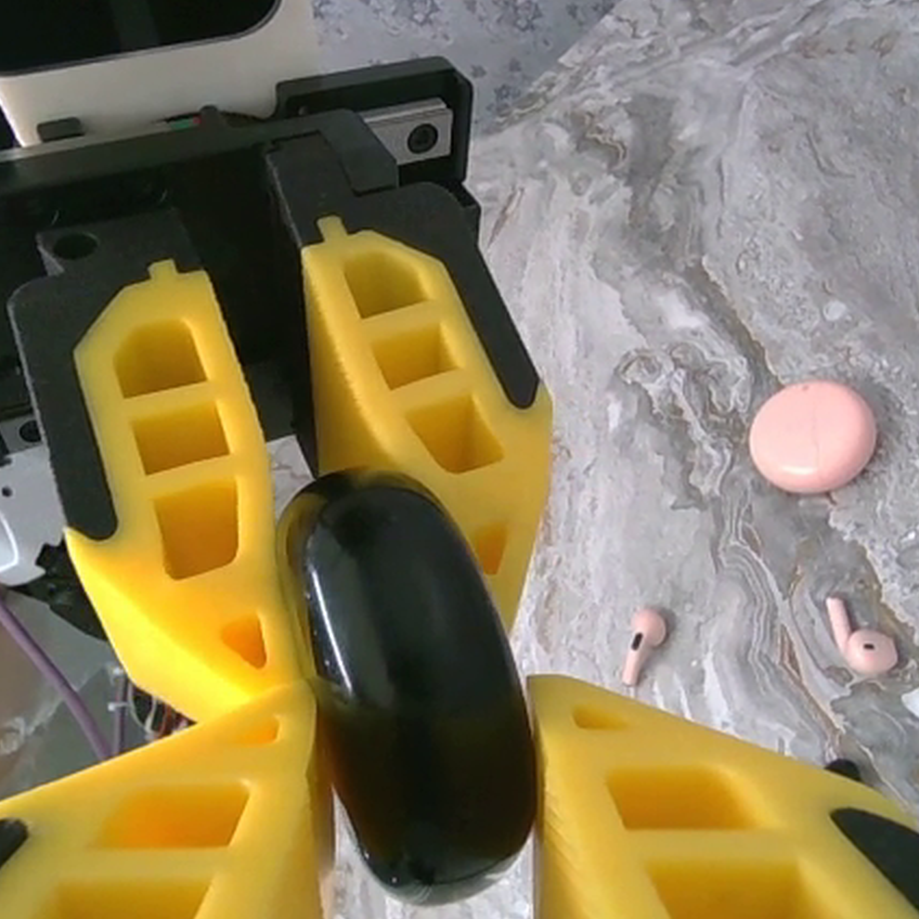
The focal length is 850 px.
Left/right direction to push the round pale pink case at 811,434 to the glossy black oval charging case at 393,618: left.
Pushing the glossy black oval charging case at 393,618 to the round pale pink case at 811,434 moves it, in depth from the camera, farther
